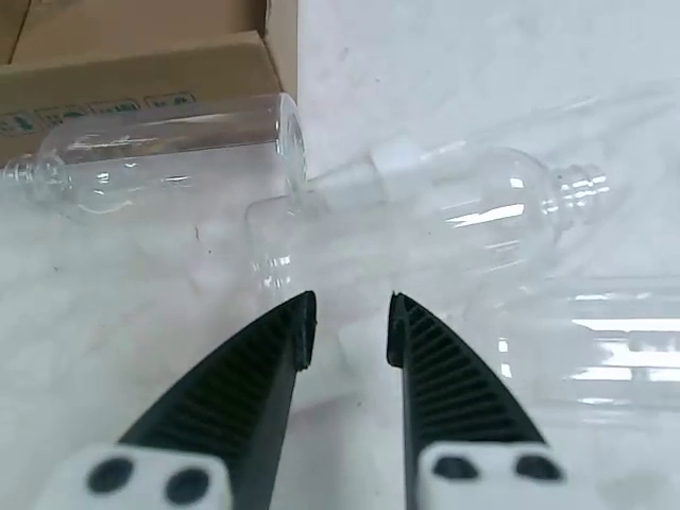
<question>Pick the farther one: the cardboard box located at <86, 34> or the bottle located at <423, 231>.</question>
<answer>The cardboard box</answer>
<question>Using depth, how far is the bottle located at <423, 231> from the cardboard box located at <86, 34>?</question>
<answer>23.0 centimetres</answer>
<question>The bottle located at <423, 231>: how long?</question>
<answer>14.1 centimetres</answer>
